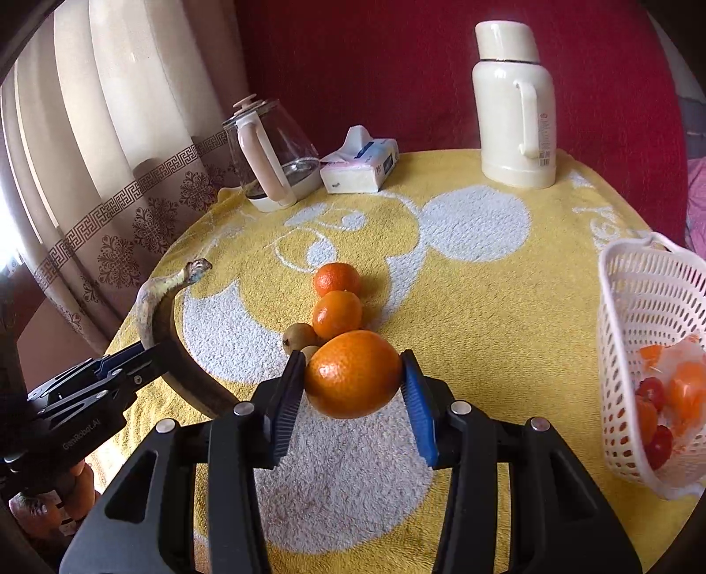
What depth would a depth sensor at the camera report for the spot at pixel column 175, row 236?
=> 71.7 cm.
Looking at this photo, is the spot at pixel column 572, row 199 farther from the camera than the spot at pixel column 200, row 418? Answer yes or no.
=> Yes.
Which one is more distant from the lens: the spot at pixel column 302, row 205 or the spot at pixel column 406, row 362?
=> The spot at pixel column 302, row 205.
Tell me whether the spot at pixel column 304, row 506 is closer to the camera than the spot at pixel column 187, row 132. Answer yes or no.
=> Yes.
